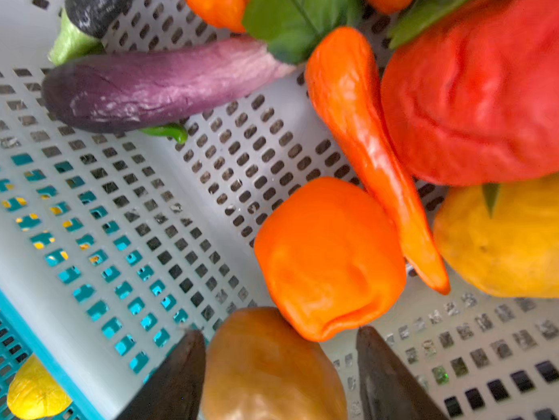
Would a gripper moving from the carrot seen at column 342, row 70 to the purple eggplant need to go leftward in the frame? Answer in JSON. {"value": "yes"}
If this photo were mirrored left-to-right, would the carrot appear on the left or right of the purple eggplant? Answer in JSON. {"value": "left"}
